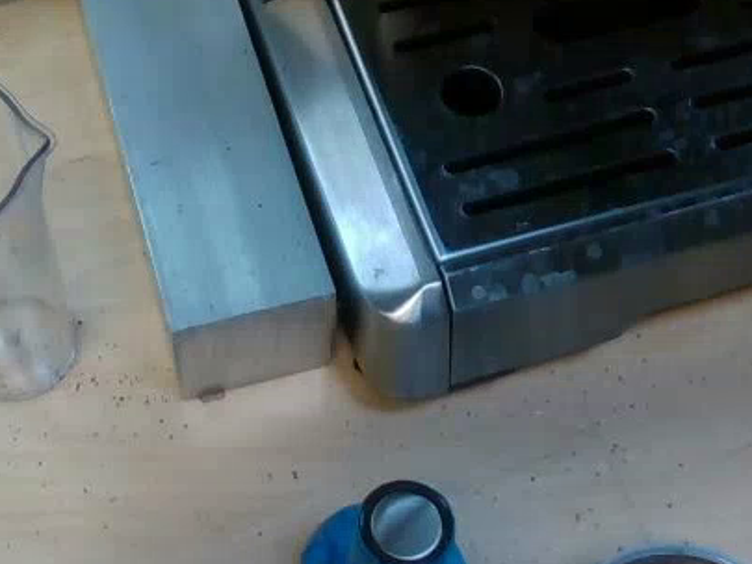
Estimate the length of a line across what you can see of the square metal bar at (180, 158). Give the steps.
True span ≈ 5.0 cm
Opposite edges: (125, 173), (279, 132)
Apparent span = √((279 - 125)² + (173 - 132)²) = 159 px
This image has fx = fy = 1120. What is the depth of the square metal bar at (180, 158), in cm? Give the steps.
Depth = focal length · true span / apparent span = 1120 · 5.0 / 159 = 35.2 cm
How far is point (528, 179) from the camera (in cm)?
33.5
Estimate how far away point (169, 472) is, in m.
0.362
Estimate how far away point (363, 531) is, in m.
0.281
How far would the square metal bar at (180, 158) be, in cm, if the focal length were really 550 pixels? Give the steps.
Depth = focal length · true span / apparent span = 550 · 5.0 / 159 = 17.3 cm
